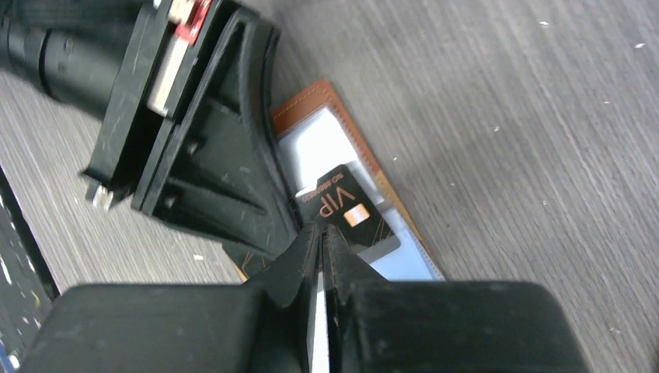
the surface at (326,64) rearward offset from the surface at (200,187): 1.3 in
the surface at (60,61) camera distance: 5.1 in
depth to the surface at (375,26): 7.0 in
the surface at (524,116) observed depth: 6.6 in
